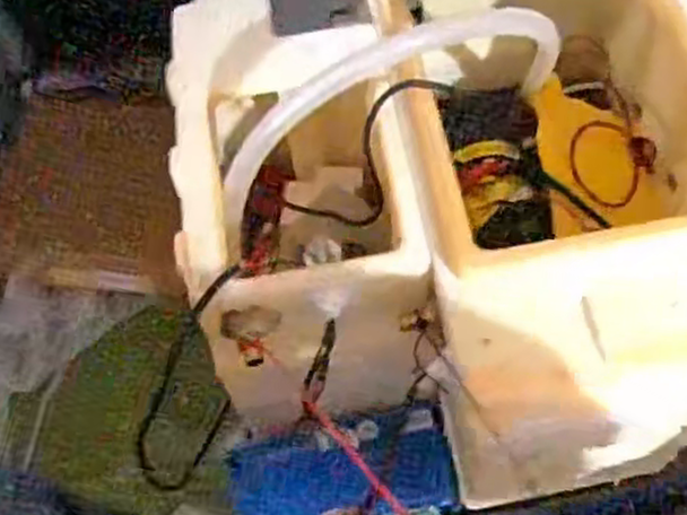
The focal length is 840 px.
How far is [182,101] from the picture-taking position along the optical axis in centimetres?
58.5

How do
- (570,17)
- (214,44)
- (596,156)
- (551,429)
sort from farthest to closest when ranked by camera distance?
1. (570,17)
2. (596,156)
3. (214,44)
4. (551,429)

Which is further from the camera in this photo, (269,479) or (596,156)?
(596,156)

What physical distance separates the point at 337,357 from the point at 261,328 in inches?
3.70

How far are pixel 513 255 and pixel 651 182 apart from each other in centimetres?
30.7

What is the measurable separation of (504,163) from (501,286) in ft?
0.753

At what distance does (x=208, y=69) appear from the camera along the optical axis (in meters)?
0.595

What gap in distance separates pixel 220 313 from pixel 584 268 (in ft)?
0.714

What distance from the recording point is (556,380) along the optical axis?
1.485 feet

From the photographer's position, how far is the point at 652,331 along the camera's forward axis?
0.477 meters

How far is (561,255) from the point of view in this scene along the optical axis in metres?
0.477

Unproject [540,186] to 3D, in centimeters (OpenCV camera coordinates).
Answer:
(15.4, -5.5, 64.8)

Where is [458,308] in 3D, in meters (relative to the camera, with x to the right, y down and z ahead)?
(0.065, 0.029, 0.478)

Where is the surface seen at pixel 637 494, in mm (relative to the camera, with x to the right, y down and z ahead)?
(261, 210, 743)

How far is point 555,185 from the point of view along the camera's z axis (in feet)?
2.162

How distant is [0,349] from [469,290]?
83.2cm

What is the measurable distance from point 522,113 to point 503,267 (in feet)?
0.805

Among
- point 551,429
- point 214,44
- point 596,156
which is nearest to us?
point 551,429

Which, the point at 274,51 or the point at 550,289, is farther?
the point at 274,51

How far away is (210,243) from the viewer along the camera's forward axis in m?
0.516

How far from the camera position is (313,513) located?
1.967 feet

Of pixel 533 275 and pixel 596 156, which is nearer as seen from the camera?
pixel 533 275

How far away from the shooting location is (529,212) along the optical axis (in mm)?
632
